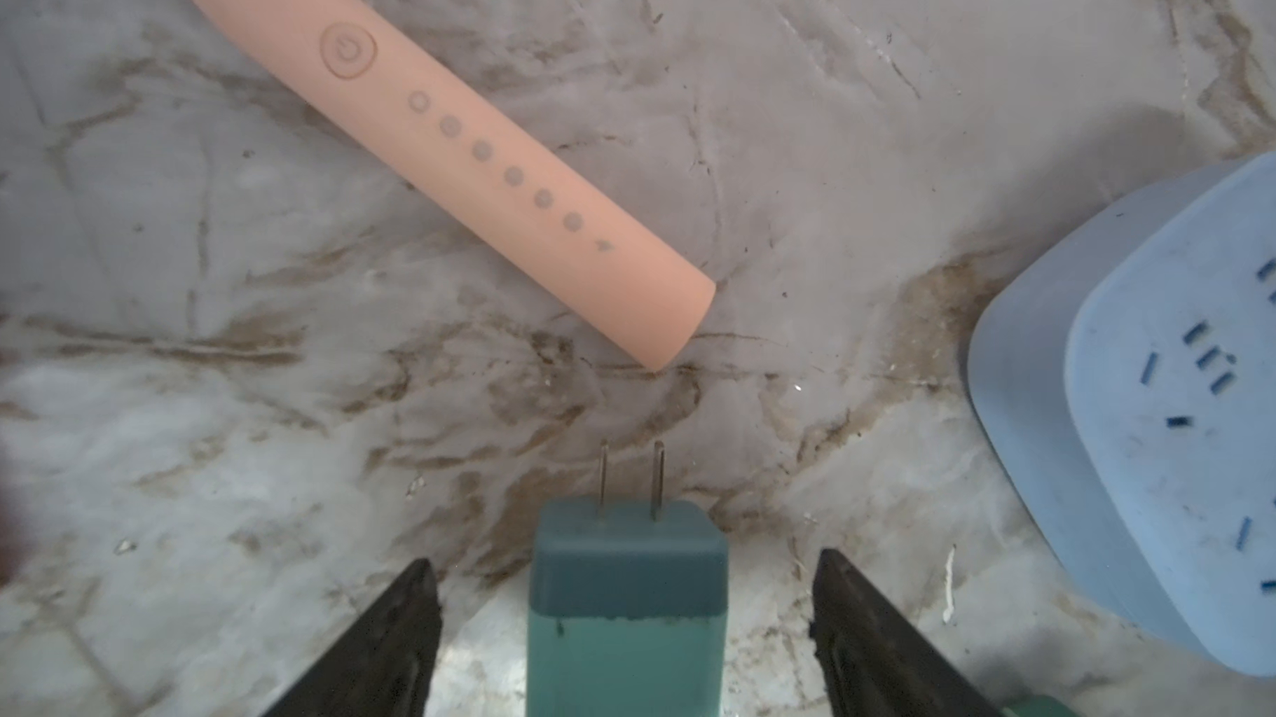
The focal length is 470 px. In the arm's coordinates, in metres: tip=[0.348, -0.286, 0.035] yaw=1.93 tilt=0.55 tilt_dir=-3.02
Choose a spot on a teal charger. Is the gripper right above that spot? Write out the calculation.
Teal charger: at (628, 589)
Where the gripper would land: (618, 580)
Error right in the image ~ 0.003 m
Error up in the image ~ -0.001 m
Image right, in the arm's axes = (cos(yaw), sin(yaw)) = (cos(1.93), sin(1.93)) = (-0.352, 0.936)
Image up, in the arm's axes = (-sin(yaw), cos(yaw)) = (-0.936, -0.352)
Move = error right * image right + error up * image up = 0.003 * (-0.352, 0.936) + (-0.001) * (-0.936, -0.352) = (0.000, 0.003) m
New position = tip + move = (0.348, -0.286) + (0.000, 0.003) = (0.348, -0.283) m
Distance to move = sqrt(0.000**2 + 0.003**2) = 0.003 m
Lined up (within 0.02 m)? 0.003 < 0.02, so yes
